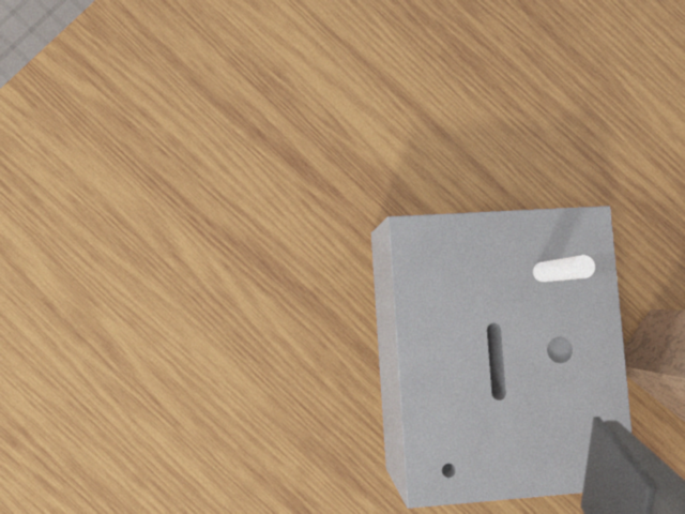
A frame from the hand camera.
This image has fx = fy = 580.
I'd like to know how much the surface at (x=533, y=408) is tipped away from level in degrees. 0
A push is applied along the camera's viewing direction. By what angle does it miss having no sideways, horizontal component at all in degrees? 6
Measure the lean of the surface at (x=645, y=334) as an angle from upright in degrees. 0
